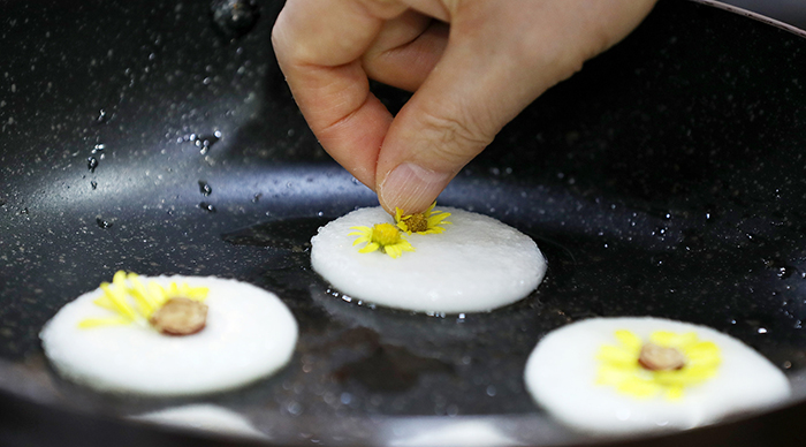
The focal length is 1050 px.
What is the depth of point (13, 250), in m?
0.30
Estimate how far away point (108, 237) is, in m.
0.31
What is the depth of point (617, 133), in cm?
34.9
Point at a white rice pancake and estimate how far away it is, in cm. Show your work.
Position in the image: (631, 414)
Edge pixels: (525, 374), (788, 386)
Apparent size = √((788 − 525)² + (386 − 374)²) = 263 px
True size ≈ 6.0 cm
Depth = focal length × true size / apparent size = 1050 × 6.0 / 263 = 24.0 cm
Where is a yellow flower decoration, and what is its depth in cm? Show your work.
Position in the image: (656, 364)
Edge pixels: (599, 368), (721, 360)
Apparent size = √((721 − 599)² + (368 − 360)²) = 122 px
True size ≈ 2.8 cm
Depth = focal length × true size / apparent size = 1050 × 2.8 / 122 = 24.1 cm
